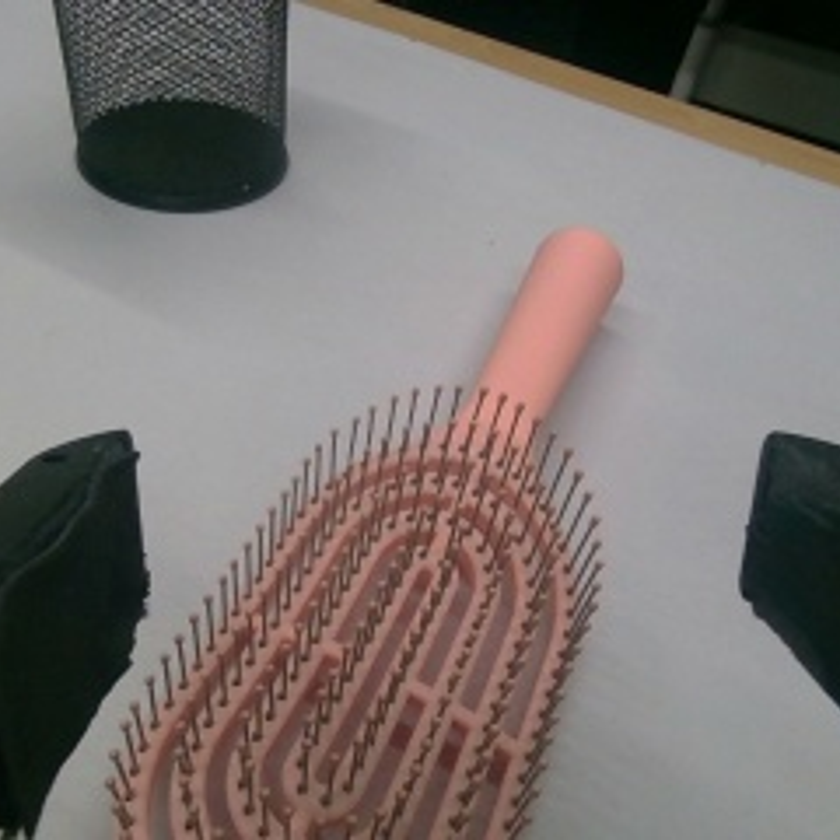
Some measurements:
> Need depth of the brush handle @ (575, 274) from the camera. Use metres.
0.232 m.
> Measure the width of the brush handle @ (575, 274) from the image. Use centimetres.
2.4 cm.
